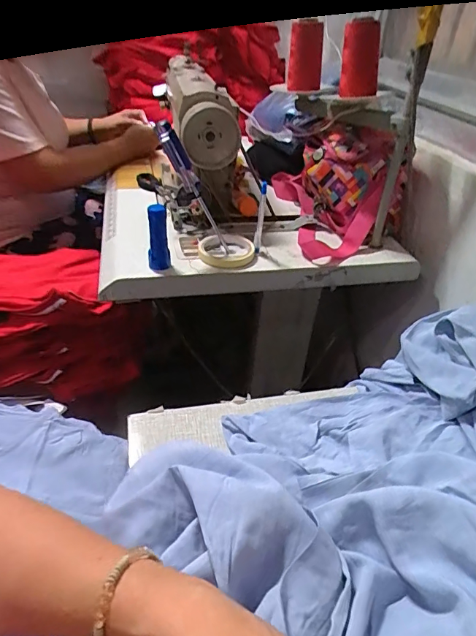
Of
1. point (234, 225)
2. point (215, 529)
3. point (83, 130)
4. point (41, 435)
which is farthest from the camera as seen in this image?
point (83, 130)

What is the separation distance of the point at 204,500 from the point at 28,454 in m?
0.34

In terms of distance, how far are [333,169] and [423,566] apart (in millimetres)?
634

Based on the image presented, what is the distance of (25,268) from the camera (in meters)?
0.85

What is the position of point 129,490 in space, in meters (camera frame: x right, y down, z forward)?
(-0.089, 0.142, 0.356)

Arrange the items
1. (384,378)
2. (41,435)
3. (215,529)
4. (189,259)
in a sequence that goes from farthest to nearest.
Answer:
(189,259) → (41,435) → (384,378) → (215,529)

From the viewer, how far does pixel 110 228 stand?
0.79 m

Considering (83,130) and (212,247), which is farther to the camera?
(83,130)

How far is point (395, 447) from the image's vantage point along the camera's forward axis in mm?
391

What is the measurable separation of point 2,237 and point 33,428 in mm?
586

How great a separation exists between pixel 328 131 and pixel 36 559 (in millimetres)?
754

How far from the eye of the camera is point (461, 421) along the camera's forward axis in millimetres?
406

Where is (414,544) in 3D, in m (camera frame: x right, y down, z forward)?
(0.124, 0.159, 0.302)

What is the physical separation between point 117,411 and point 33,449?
25.6 cm

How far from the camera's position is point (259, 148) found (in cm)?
103.2

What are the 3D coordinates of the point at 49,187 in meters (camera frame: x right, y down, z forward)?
(-0.414, -0.286, 0.946)

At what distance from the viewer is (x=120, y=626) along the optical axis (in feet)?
0.70

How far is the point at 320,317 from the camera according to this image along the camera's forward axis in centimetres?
109.7

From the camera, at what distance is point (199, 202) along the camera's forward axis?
742 mm

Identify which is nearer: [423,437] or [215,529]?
[215,529]

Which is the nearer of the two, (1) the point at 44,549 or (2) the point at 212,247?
(1) the point at 44,549

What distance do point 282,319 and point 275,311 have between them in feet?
0.10

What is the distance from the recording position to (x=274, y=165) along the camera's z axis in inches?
41.42
